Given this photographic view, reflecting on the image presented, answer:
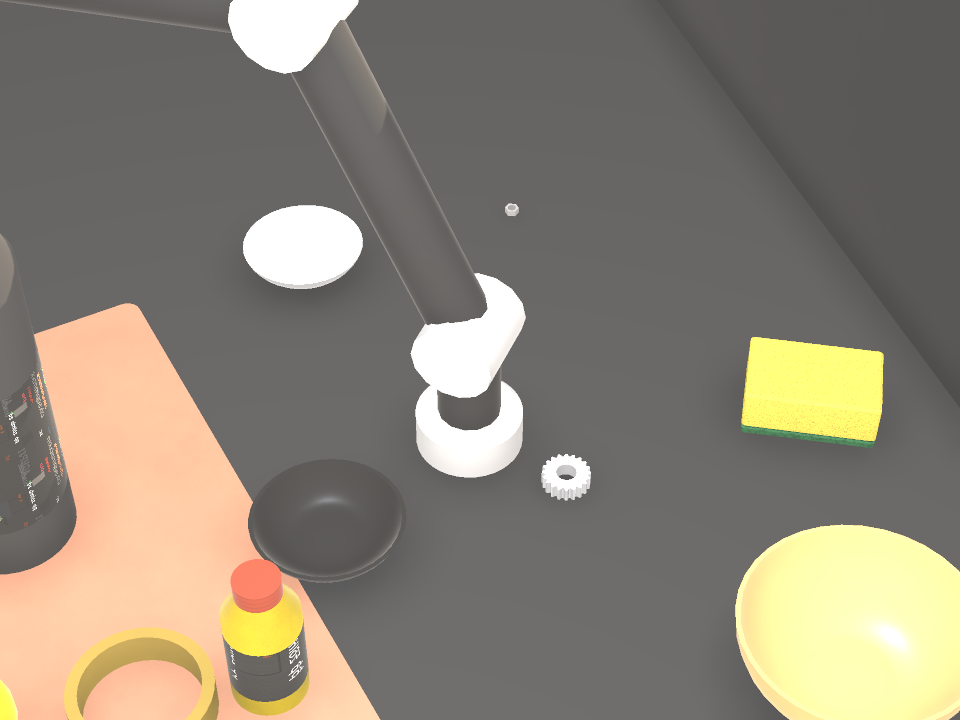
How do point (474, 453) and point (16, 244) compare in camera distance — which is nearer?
point (474, 453)

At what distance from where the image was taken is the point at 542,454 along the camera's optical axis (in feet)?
4.203

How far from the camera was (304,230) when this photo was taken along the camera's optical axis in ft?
4.718

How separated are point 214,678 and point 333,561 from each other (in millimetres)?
127

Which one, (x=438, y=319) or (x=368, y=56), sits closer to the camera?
(x=438, y=319)

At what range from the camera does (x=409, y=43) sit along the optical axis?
1630mm

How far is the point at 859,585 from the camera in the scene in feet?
3.842

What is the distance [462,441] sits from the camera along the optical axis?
48.91 inches

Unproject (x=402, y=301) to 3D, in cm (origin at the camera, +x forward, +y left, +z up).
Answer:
(139.2, 5.9, 4.5)

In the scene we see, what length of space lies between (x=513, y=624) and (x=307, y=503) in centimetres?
17.0

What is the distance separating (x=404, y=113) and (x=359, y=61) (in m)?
0.464

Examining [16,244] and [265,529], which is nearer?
[265,529]

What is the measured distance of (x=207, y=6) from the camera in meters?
1.087

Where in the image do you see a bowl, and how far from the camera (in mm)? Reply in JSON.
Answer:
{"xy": [303, 246], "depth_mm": 1431}

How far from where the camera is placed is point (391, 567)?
121.0 cm

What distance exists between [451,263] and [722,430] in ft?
0.843

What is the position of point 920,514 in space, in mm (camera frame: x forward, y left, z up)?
(1242, -300, -105)

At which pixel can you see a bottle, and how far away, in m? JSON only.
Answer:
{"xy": [264, 640], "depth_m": 1.076}

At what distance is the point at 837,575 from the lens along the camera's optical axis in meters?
1.171
